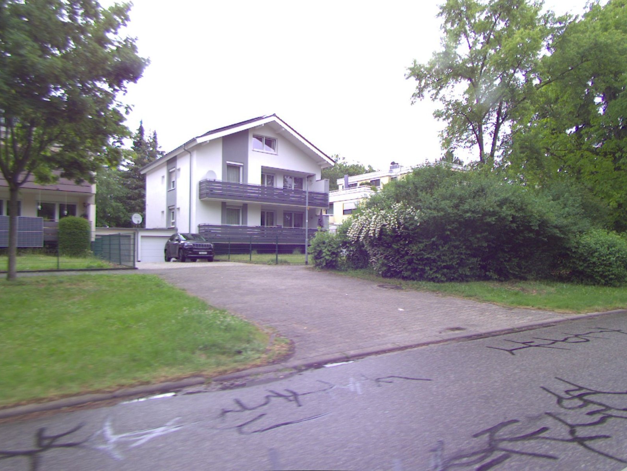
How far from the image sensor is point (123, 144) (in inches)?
437

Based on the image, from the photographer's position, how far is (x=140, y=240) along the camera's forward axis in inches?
1071

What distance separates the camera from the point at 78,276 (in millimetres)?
10612

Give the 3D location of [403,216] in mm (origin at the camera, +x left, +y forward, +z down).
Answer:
(-3008, 12903, -607)

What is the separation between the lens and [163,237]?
28.1 meters

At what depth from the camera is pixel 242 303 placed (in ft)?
27.7

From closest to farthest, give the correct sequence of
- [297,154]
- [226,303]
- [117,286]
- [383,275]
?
[226,303] → [117,286] → [383,275] → [297,154]

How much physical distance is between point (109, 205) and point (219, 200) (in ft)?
75.2

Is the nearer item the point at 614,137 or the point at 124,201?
the point at 614,137

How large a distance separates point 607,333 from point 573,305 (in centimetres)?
299

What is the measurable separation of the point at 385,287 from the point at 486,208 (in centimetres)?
414

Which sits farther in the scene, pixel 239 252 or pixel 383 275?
pixel 239 252

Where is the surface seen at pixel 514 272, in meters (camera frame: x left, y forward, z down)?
(-7.55, 14.51, 1.33)

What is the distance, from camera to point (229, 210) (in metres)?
27.5

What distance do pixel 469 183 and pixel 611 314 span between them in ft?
17.9

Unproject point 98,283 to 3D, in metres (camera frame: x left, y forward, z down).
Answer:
(5.43, 9.71, 1.17)

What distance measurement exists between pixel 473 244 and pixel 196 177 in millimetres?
18387

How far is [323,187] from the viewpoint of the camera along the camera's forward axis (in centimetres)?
3068

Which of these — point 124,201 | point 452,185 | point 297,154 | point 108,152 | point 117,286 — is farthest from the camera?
point 124,201

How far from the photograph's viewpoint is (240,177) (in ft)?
90.6

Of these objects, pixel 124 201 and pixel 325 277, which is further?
pixel 124 201

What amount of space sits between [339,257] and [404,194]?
150 inches

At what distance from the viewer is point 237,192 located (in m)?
26.0
